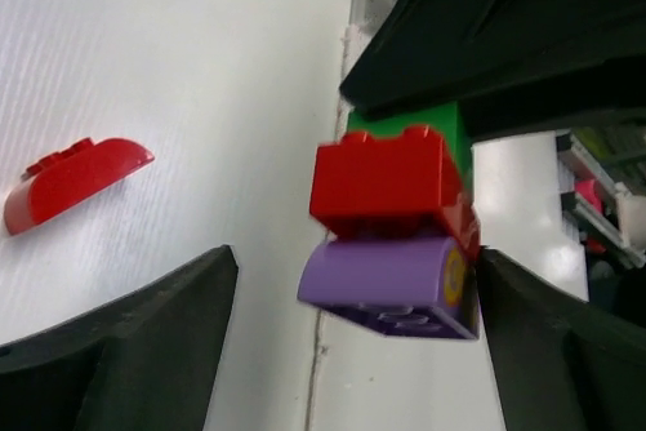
> If the loose curved red lego seen at (75, 180) is the reference, is the purple brick seen at (384, 283) closer to the camera or farther away?
Closer.
> In the image, does the loose curved red lego seen at (75, 180) appear up or down from the purple brick seen at (384, 283)?
Up.
> In the camera image, which side of the hand is the loose curved red lego seen at (75, 180) on: right or left?
Left.
> With the purple brick seen at (384, 283) as the reference, is the loose curved red lego seen at (75, 180) to its left or right in the image?
Left.
